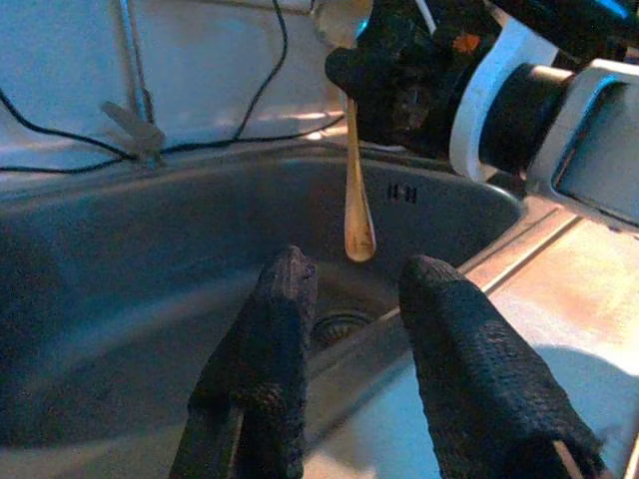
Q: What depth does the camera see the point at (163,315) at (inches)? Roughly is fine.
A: 19
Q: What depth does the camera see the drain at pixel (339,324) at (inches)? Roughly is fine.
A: 20
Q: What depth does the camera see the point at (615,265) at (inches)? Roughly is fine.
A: 10
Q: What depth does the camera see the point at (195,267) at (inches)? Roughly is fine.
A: 21
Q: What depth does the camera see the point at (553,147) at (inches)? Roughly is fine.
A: 6
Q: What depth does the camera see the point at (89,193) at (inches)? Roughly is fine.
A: 17
